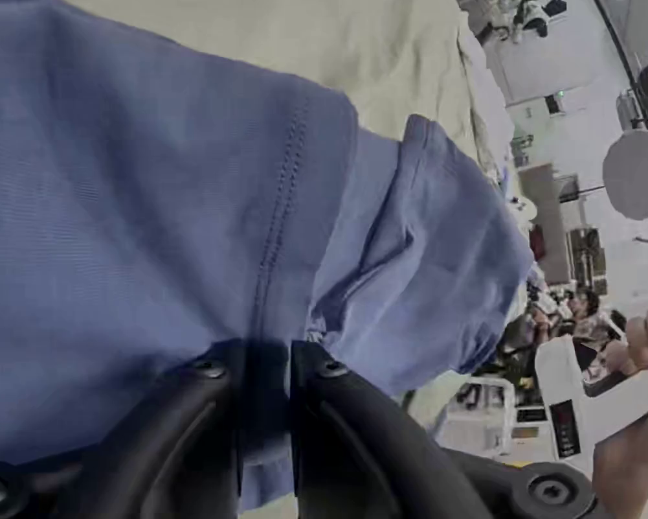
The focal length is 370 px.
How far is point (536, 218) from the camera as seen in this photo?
125.39 inches

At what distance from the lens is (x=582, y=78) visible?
3467 millimetres

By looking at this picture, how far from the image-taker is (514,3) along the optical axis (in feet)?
10.075

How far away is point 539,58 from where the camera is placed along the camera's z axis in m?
3.651

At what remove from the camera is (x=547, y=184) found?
3.133 m

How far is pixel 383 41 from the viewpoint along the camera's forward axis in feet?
0.834

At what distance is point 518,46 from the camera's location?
3.703 m

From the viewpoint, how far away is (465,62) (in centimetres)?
53.8

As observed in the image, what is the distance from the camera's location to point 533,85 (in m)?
3.825
